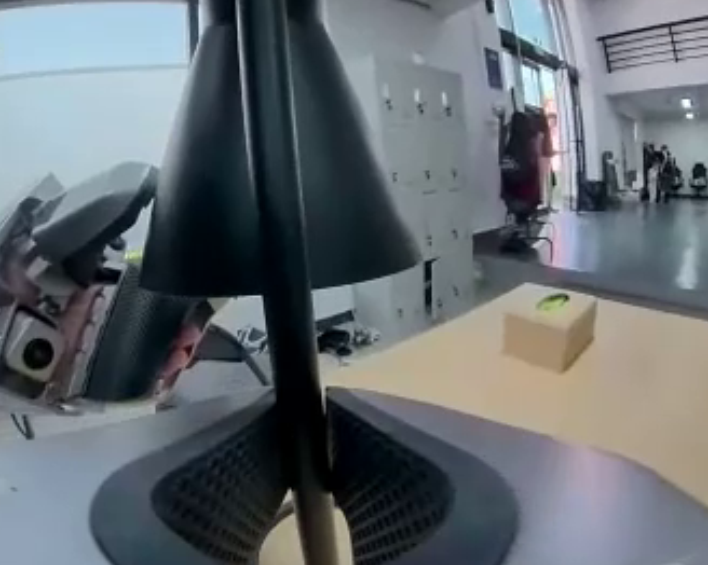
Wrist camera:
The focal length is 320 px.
| the point at column 361, row 26 camera distance | 2.03 meters |
| the point at column 279, row 212 depth estimate | 0.08 meters |
| the point at column 402, row 147 vs the point at column 348, row 326 nearer camera | The point at column 402, row 147 |
| depth to the point at column 104, row 164 | 1.61 meters |
